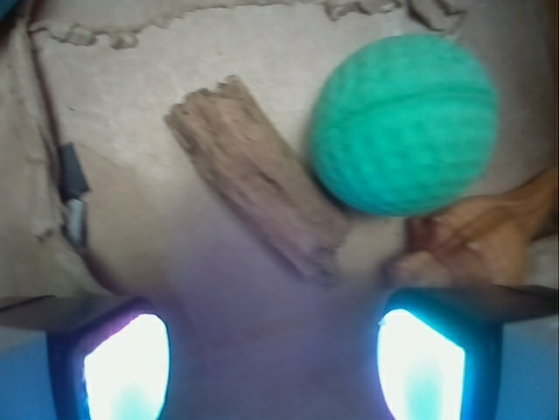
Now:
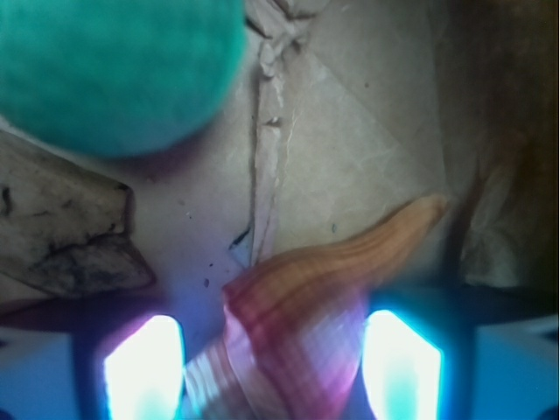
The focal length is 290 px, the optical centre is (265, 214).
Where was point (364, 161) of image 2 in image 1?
[501, 124]
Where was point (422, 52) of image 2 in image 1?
[538, 41]
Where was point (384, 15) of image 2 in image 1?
[510, 14]
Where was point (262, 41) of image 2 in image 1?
[429, 34]
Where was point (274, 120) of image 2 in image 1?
hidden
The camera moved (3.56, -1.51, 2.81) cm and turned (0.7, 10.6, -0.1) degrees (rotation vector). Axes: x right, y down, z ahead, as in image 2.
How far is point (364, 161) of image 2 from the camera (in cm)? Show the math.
Same point in image 1: (501, 124)
Lens distortion: too large to triangulate
Estimated depth ≈ 7.7 cm
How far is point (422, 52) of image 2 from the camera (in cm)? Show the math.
Same point in image 1: (538, 41)
Lens distortion: too large to triangulate
Estimated depth ≈ 7.5 cm
